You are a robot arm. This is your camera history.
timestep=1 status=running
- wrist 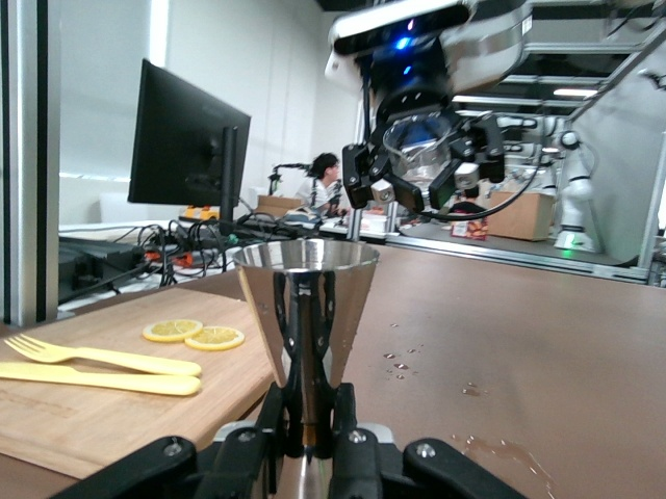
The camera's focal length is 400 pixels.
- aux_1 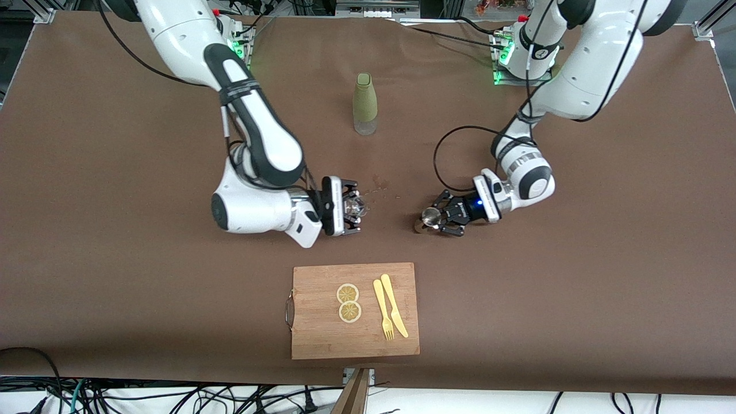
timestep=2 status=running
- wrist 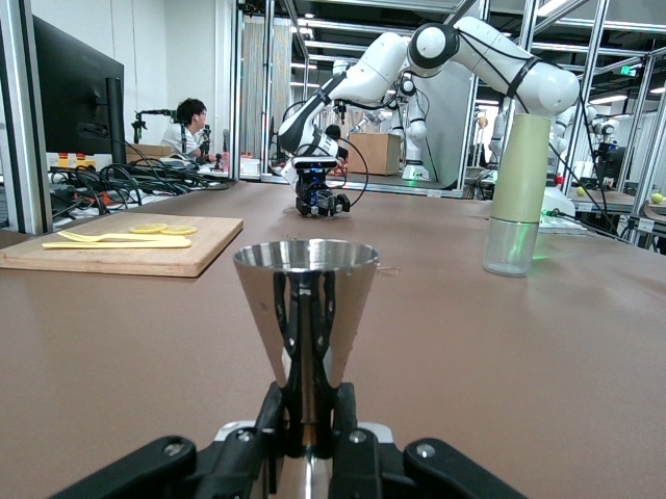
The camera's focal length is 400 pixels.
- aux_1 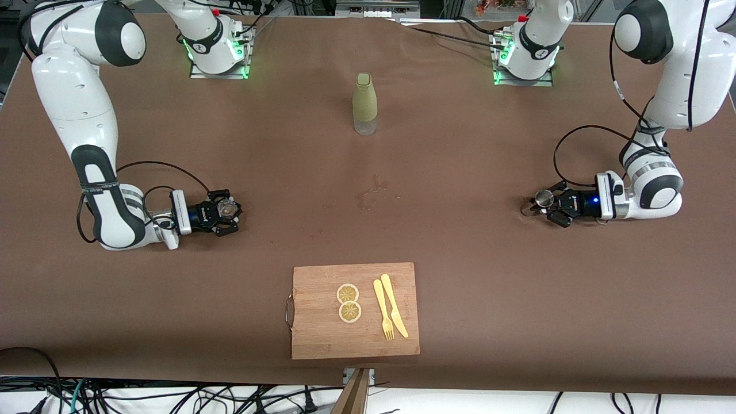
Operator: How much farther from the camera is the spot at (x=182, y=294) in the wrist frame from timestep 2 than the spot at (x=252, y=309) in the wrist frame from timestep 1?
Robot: 0.313 metres
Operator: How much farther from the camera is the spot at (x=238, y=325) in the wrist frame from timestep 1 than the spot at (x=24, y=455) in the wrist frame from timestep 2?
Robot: 0.254 metres
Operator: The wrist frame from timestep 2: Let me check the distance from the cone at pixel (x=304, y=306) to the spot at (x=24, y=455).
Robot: about 0.196 metres
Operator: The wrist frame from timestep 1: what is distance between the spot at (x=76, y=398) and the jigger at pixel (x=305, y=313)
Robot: about 0.252 metres
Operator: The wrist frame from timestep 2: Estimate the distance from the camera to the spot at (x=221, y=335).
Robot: about 0.349 metres
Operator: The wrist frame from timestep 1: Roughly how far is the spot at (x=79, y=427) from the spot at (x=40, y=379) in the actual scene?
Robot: about 0.075 metres
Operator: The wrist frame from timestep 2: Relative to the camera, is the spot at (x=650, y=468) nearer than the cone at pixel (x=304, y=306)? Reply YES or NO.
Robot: NO
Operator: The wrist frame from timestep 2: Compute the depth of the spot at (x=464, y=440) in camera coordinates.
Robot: about 0.239 metres
